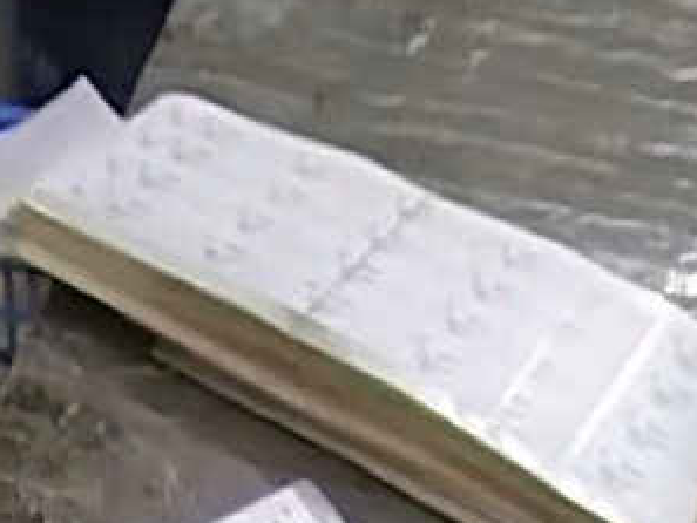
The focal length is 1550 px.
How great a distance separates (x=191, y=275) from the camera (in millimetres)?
525

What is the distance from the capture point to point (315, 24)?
27.45 inches

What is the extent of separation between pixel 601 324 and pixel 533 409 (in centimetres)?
4.2

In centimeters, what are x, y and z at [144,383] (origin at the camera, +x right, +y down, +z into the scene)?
(-7.1, 4.2, 53.6)

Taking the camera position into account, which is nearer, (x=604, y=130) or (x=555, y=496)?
(x=555, y=496)

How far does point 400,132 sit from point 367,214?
0.389ft

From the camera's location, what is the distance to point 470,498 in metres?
0.503

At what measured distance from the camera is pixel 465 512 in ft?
1.657

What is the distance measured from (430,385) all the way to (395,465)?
2.9 cm

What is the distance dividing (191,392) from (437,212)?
110mm

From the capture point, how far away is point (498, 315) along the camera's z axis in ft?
1.735

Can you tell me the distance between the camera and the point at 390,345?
511mm

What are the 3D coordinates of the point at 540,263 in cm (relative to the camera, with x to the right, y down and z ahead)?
(6.8, 0.1, 54.8)

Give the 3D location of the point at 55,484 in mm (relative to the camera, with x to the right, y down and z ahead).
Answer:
(-94, 72, 496)

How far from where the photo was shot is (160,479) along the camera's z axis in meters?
0.503

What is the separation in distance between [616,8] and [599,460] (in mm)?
321

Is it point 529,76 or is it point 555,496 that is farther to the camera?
point 529,76

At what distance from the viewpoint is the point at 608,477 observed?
498 mm

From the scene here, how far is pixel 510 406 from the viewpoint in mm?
506

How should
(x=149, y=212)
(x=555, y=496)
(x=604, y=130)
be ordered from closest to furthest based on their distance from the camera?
(x=555, y=496)
(x=149, y=212)
(x=604, y=130)

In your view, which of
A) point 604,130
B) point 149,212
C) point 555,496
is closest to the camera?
point 555,496

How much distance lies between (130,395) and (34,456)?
43mm

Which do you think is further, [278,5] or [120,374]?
[278,5]
